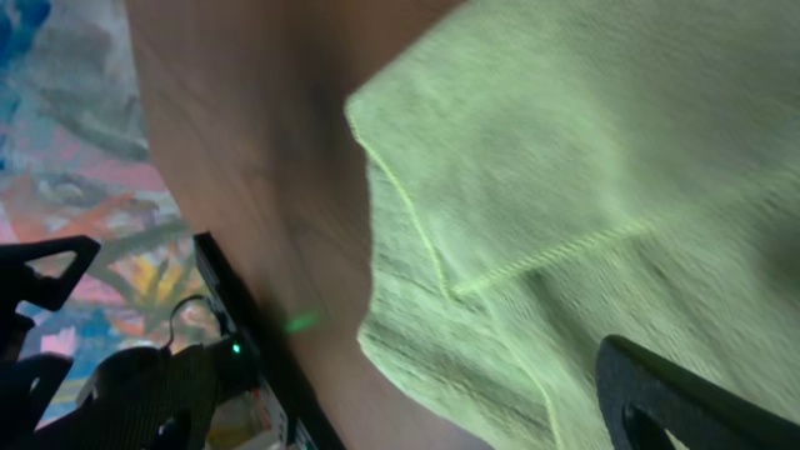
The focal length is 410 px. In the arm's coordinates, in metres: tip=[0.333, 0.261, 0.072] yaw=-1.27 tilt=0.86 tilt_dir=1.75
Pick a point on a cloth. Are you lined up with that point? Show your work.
Cloth: pixel (576, 129)
Where the gripper would land if lowered vertically: (570, 271)
Error right in the picture ≈ -0.005 m
Error up in the picture ≈ 0.050 m
Picture right, in the arm's axes = (cos(yaw), sin(yaw)) = (cos(-1.27), sin(-1.27)) = (0.296, -0.955)
Picture up, in the arm's axes = (-sin(yaw), cos(yaw)) = (0.955, 0.296)
Move = error right * picture right + error up * picture up = -0.005 * (0.296, -0.955) + 0.050 * (0.955, 0.296) = (0.046, 0.020) m
Goal = tip + move = (0.333, 0.261) + (0.046, 0.020) = (0.379, 0.281) m
Length of the move = sqrt(0.046^2 + 0.020^2) = 0.050 m
Lined up (within 0.02 m)? 0.050 >= 0.02, so no
